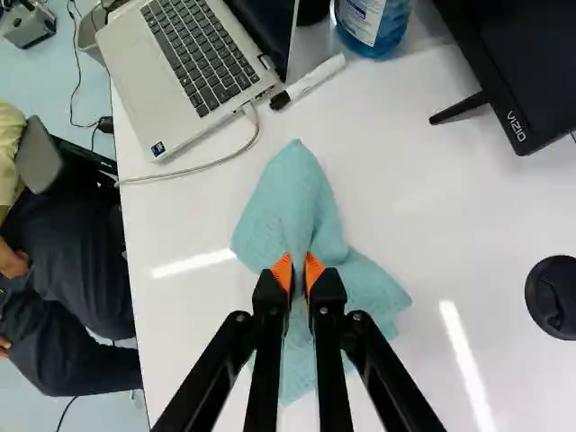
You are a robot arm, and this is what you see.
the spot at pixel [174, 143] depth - 0.30 m.
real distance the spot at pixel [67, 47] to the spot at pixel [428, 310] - 2.68 m.
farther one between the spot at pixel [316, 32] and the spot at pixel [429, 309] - The spot at pixel [316, 32].
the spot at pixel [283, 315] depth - 0.13 m.
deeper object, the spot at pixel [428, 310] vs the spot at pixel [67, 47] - The spot at pixel [67, 47].
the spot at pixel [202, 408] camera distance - 0.08 m.
